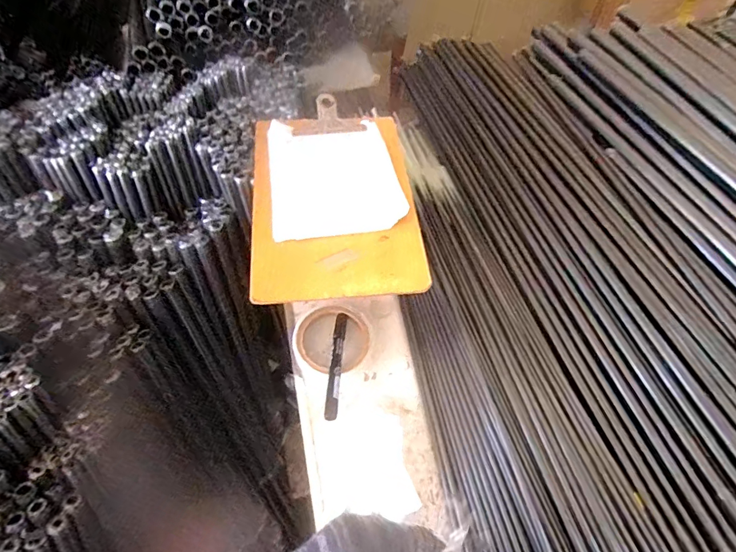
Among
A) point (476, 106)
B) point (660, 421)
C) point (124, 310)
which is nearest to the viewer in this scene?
point (660, 421)

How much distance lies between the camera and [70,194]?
0.70 metres

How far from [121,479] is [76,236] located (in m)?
0.38

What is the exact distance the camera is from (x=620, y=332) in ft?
1.71

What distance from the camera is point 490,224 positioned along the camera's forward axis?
2.085ft

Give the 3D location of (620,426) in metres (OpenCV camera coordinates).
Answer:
(0.282, 0.168, 0.477)

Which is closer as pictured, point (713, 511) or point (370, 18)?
point (713, 511)

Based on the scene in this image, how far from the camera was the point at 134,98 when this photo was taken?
72.6 cm

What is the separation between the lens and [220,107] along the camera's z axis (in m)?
0.75

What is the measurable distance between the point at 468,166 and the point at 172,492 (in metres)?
0.67

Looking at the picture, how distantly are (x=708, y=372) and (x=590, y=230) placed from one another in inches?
8.75

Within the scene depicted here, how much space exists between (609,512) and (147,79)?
0.89 meters

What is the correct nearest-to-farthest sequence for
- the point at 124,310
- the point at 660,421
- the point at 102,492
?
the point at 660,421 → the point at 102,492 → the point at 124,310

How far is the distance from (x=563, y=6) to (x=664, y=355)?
1.83 m

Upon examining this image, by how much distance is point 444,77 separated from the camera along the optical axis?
2.602 feet

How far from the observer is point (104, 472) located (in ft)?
1.76

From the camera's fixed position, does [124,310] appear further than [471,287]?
Yes

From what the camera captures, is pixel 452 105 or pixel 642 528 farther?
pixel 452 105

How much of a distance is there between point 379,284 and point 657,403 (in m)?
0.34

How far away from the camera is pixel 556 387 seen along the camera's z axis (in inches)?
19.38

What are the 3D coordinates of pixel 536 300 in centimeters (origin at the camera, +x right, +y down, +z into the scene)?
(22.1, 3.3, 56.0)

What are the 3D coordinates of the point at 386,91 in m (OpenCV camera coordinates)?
(0.043, -0.436, 1.010)

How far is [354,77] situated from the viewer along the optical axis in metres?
0.85
